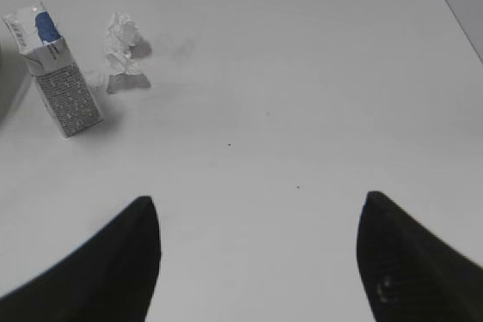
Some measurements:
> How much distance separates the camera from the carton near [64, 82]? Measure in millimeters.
around 369 millimeters
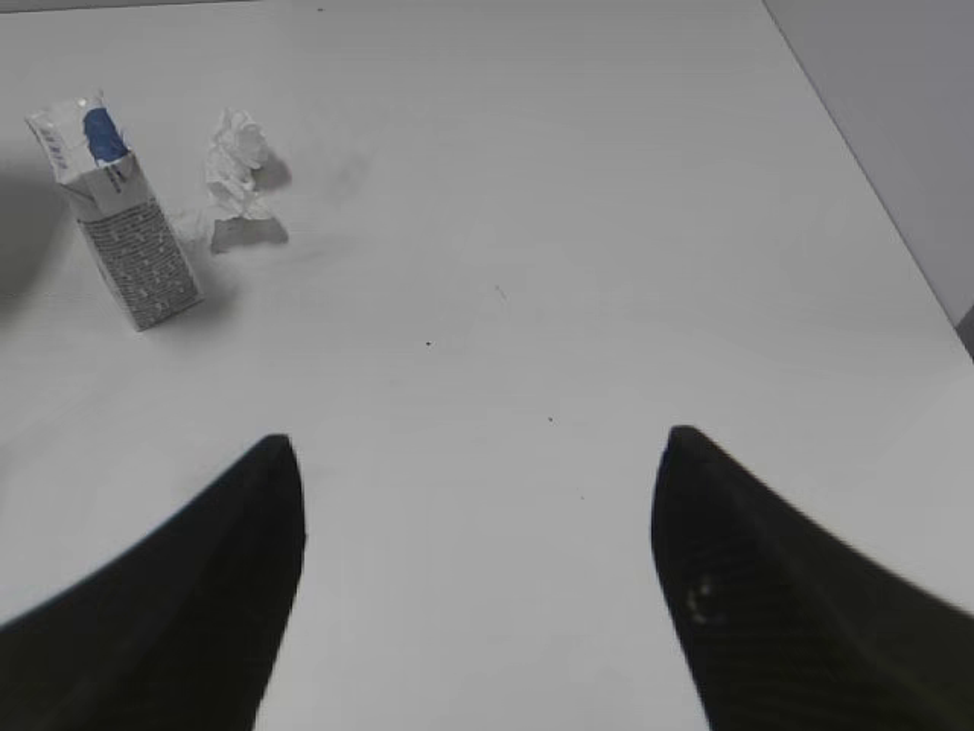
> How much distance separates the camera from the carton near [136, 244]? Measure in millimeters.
around 372 millimeters
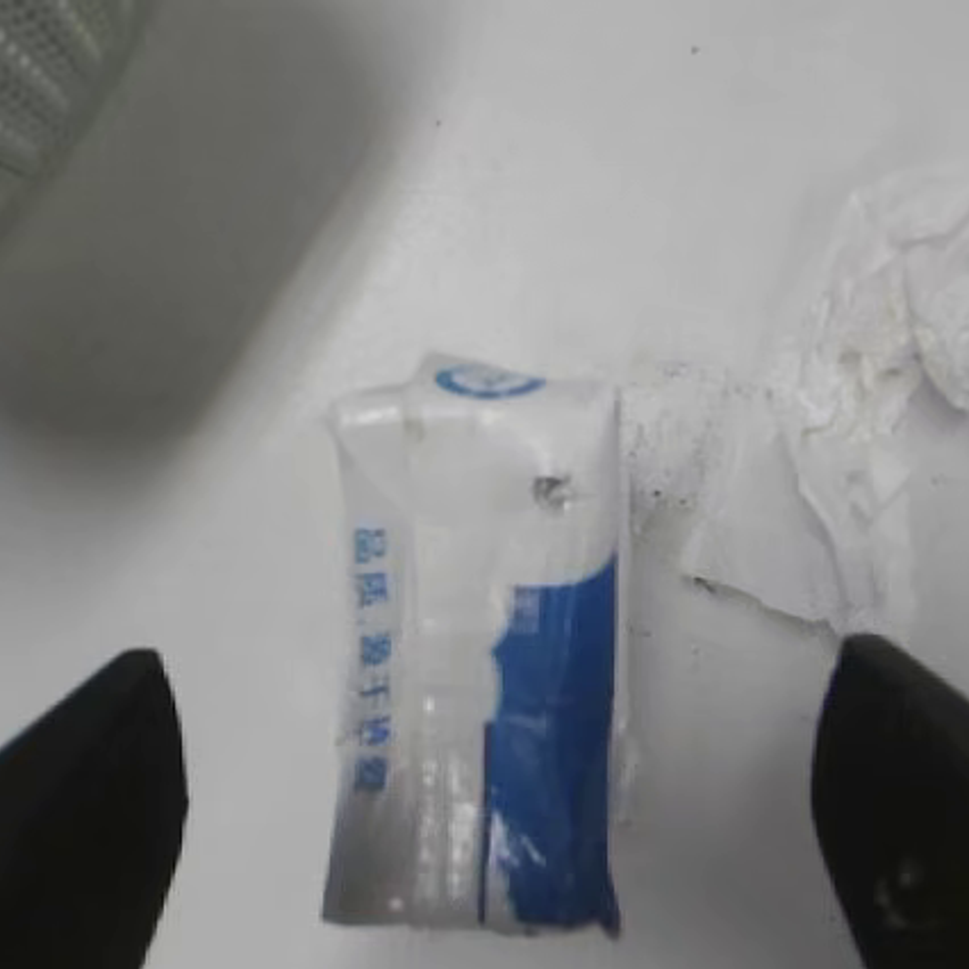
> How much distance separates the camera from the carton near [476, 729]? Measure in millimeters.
around 130 millimeters
